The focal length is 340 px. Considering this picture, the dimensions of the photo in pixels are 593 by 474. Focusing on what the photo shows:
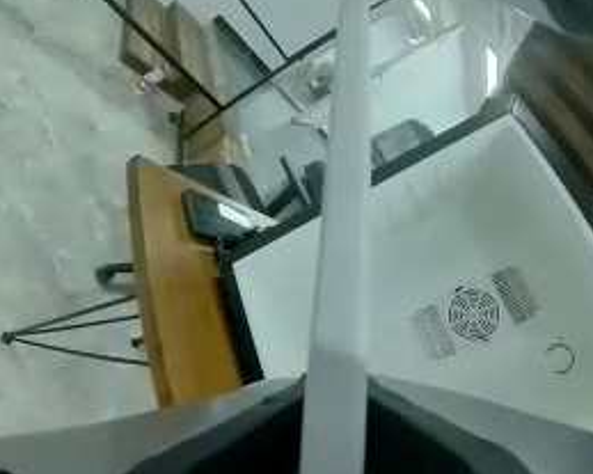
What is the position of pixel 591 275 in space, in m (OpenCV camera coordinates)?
(0.313, 0.049, 0.296)

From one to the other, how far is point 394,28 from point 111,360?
11.154ft

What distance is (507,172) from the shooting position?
0.425 meters

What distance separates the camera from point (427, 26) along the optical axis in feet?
9.239

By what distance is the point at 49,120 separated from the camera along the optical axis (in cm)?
121.7

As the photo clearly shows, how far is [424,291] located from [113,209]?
1.258 metres

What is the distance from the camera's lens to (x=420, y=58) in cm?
293.5

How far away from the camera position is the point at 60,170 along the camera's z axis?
118.7cm

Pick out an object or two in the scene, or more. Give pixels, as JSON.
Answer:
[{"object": "shelf", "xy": [342, 234]}]

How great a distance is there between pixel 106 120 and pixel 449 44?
9.959 ft

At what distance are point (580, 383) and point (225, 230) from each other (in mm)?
584

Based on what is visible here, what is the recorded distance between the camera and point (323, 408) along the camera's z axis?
82 millimetres

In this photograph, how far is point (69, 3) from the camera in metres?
1.562

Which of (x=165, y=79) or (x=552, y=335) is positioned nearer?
(x=552, y=335)

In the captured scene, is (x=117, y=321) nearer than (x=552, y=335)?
No

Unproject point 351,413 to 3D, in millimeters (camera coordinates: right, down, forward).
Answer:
(13, 44, 81)

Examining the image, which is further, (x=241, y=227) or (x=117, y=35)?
(x=117, y=35)

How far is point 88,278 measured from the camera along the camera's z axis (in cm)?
111.5
